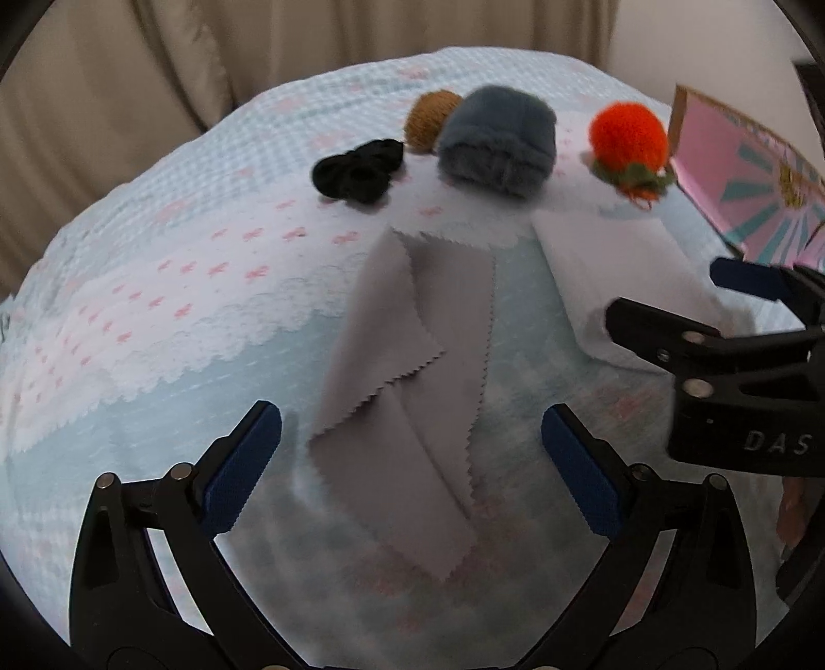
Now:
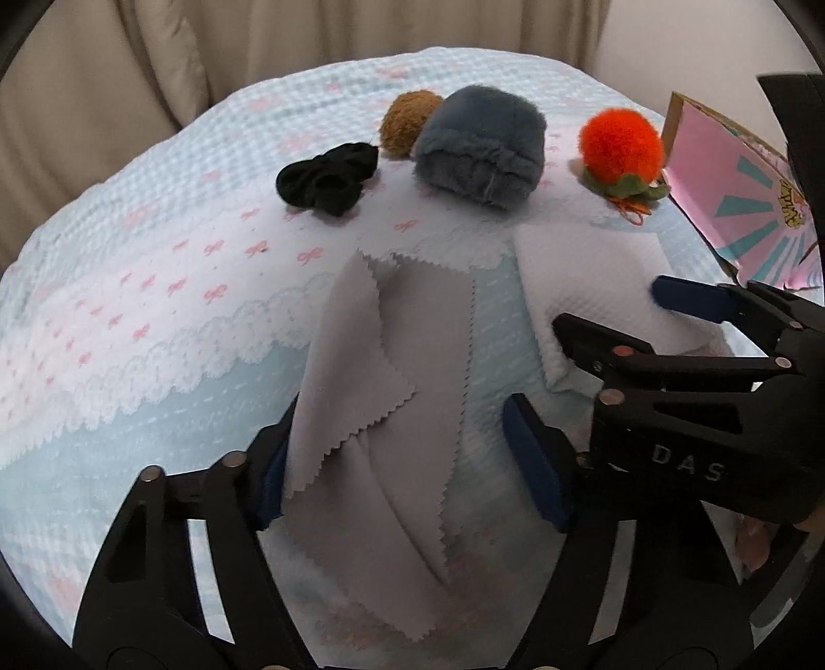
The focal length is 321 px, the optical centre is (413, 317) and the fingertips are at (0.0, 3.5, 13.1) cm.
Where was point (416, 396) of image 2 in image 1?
[445, 355]
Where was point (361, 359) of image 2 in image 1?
[394, 319]
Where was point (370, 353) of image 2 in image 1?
[403, 314]
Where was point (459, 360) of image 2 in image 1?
[482, 325]
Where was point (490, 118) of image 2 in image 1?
[505, 114]
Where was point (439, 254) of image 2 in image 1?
[462, 235]
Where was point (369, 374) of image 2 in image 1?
[402, 333]
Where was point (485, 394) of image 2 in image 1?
[505, 354]
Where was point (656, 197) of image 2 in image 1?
[664, 185]
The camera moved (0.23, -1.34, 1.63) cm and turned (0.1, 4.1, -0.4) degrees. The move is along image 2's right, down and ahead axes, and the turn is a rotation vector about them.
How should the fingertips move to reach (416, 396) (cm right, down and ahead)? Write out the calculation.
In image 1: (445, 355)
Lens distortion: small
Without the rotation = (445, 355) rotated by (-0.1, -4.1, 0.4) degrees = (422, 356)
Disparity in y = 356 - 396 = -40 px
Pixels from centre = 356 - 317 = 39 px
Depth = (focal length * move down - pixels from centre * move ahead) / disparity = (321 * (-1.34) - 39 * 1.63) / (-40) = (-430.14 - 63.57) / (-40) = -493.71 / (-40) = 12.3 cm
Right of the camera = (x - centre x) * depth / focal length = (416 - 413) * 12.3 / 321 = 0.1 cm
Down from the camera = (y - centre y) * depth / focal length = (396 - 317) * 12.3 / 321 = 3.0 cm
From the fingertips = (right, down, depth) - fingertips = (0.1, 3.0, 12.3) - (0.0, 3.5, 13.1) = (0.1, -0.5, -0.8) cm
Between the fingers? yes
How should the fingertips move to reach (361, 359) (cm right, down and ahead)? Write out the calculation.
In image 1: (394, 319)
Lens distortion: small
Without the rotation = (394, 319) rotated by (-0.1, -4.1, 0.4) degrees = (371, 319)
Disparity in y = 319 - 359 = -40 px
Pixels from centre = 319 - 317 = 2 px
Depth = (focal length * move down - pixels from centre * move ahead) / disparity = (321 * (-1.34) - 2 * 1.63) / (-40) = (-430.14 - 3.26) / (-40) = -433.4 / (-40) = 10.8 cm
Right of the camera = (x - centre x) * depth / focal length = (361 - 413) * 10.8 / 321 = -1.7 cm
Down from the camera = (y - centre y) * depth / focal length = (359 - 317) * 10.8 / 321 = 1.4 cm
From the fingertips = (right, down, depth) - fingertips = (-1.7, 1.4, 10.8) - (0.0, 3.5, 13.1) = (-1.7, -2.1, -2.3) cm
Between the fingers? no
